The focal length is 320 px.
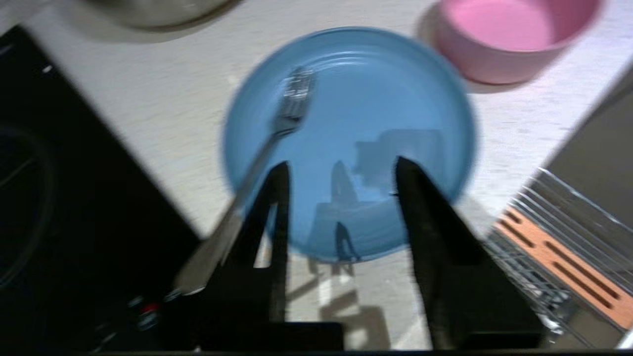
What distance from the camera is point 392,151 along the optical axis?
255mm

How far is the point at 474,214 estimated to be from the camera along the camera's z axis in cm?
24.4

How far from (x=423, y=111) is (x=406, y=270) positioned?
12.5cm

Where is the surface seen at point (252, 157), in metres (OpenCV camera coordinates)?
(-0.052, -0.021, 0.275)

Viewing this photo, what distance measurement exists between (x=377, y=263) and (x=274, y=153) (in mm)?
125

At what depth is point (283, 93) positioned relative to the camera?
0.284 m

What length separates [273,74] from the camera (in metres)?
0.283

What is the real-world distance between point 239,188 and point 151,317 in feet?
0.402

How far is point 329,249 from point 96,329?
0.650 ft

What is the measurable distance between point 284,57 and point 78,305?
0.273 meters

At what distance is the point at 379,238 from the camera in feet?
0.779

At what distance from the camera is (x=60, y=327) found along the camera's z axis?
26.0 cm

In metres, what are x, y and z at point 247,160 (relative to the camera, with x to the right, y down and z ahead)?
(-0.057, -0.019, 0.273)

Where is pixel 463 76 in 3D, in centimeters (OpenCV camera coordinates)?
(13.1, -9.4, 27.9)

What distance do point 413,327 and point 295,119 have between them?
0.609 ft

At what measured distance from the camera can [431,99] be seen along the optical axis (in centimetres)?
25.3

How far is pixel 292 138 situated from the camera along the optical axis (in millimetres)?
283

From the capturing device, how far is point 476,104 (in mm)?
271
